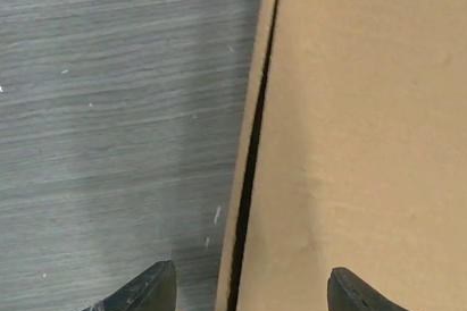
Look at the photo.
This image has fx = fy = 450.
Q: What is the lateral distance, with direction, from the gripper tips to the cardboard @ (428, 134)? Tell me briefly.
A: For the cardboard: 80 millimeters to the right.
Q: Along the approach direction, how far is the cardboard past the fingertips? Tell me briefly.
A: The cardboard: 73 millimeters.
